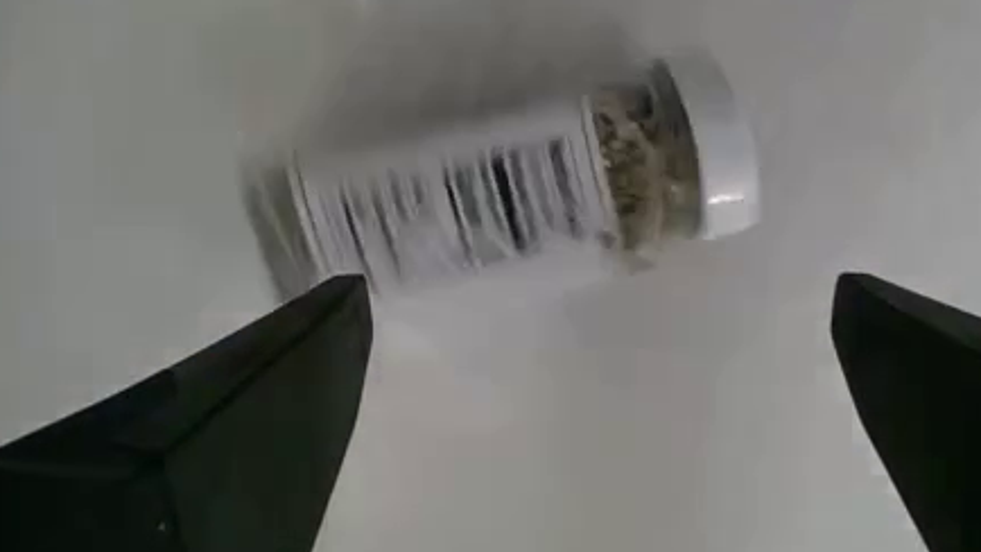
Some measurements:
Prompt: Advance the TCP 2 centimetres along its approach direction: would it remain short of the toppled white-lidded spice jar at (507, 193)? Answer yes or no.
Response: yes

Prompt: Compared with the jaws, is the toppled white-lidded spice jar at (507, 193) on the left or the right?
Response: I'm going with left.

